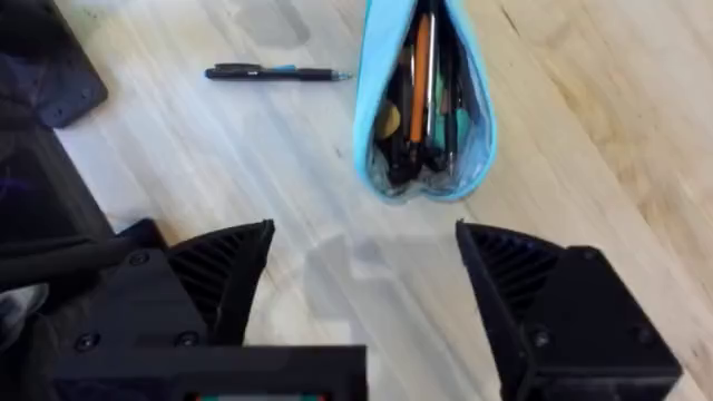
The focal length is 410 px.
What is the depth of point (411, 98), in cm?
36.5
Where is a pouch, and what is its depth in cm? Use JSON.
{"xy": [471, 173], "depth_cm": 32.9}
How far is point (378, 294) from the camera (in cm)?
40.0
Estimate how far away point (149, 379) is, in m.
0.095
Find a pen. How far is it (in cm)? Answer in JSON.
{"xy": [226, 71], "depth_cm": 40.2}
